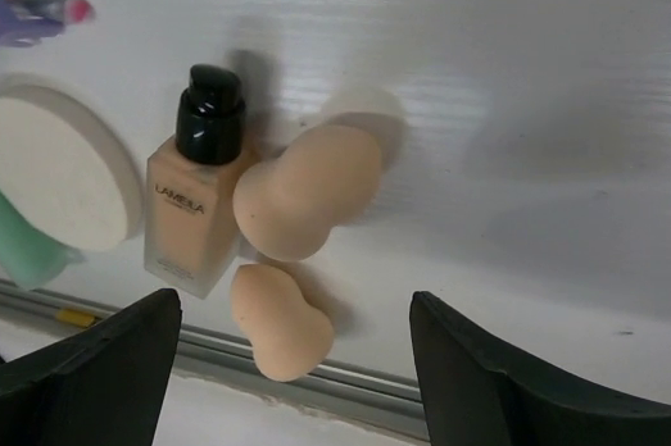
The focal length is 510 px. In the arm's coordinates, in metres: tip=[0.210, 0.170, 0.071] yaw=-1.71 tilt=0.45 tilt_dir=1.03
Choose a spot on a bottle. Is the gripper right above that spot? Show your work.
Bottle: pixel (191, 232)
Going straight down, the gripper lands at: (334, 237)
Error right in the image ≈ -0.056 m
Error up in the image ≈ -0.012 m
Image right, in the arm's axes = (cos(yaw), sin(yaw)) = (cos(-1.71), sin(-1.71)) = (-0.139, -0.990)
Image up, in the arm's axes = (-sin(yaw), cos(yaw)) = (0.990, -0.139)
Move = error right × image right + error up × image up = -0.056 × (-0.139, -0.990) + (-0.012) × (0.990, -0.139) = (-0.004, 0.057) m
New position = tip + move = (0.210, 0.170) + (-0.004, 0.057) = (0.206, 0.227) m
Distance to move = √((-0.004)² + 0.057²) = 0.057 m
Lined up (within 0.02 m)? 0.057 ≥ 0.02, so no
